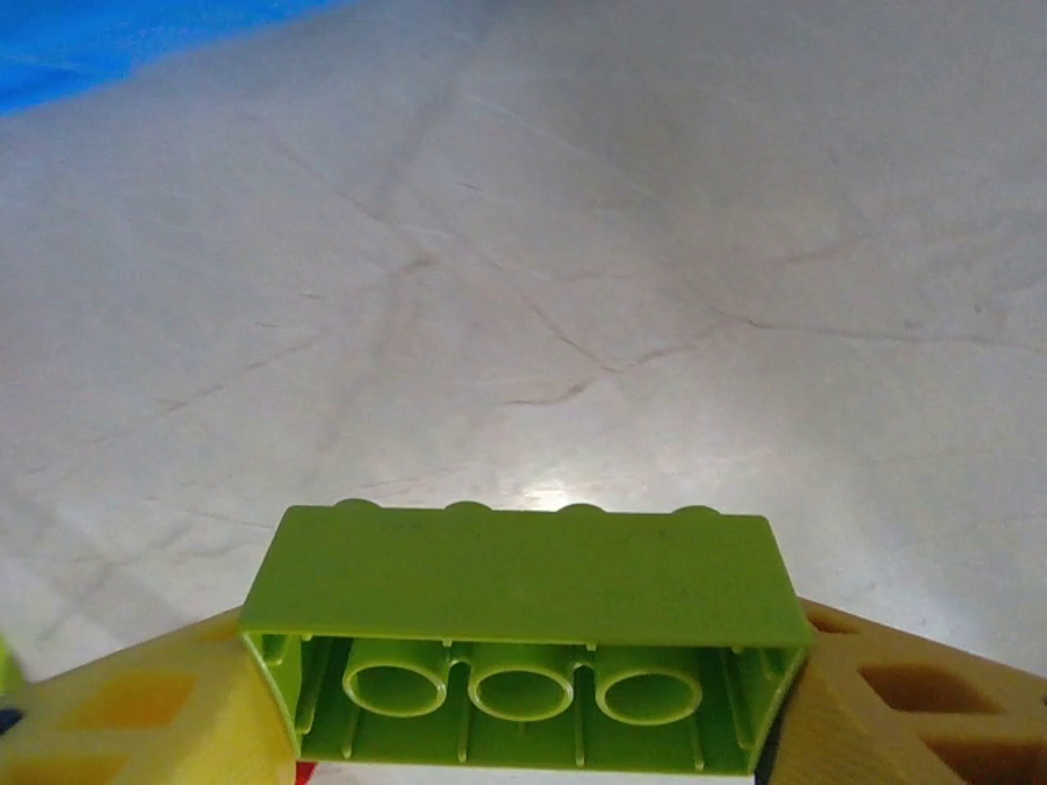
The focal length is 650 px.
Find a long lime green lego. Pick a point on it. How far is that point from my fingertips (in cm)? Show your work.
Where the fingertips would meet: at (526, 637), depth ≈ 9.3 cm
Long lime green lego: at (586, 638), depth ≈ 7.0 cm
Forward = object depth − fingertip depth = 7.0 − 9.3 = -2.3 cm
Right of the fingertips ≈ 0.6 cm
Down from the fingertips ≈ -0.8 cm
Straight-line distance = √(forward² + right² + down²) = √((-2.3)² + 0.6² + (-0.8)²) = 2.5 cm
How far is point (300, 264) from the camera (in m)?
0.178
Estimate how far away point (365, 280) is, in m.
0.177
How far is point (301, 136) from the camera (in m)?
0.165
